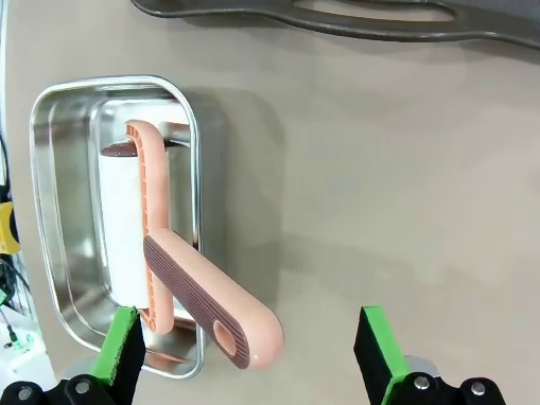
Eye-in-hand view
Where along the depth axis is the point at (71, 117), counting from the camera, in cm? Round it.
24 cm

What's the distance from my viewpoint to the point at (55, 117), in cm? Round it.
22 cm

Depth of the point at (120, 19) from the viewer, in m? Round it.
0.24 m

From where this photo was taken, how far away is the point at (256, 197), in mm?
238 mm

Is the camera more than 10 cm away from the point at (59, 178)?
yes

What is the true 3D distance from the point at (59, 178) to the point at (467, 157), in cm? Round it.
26 cm

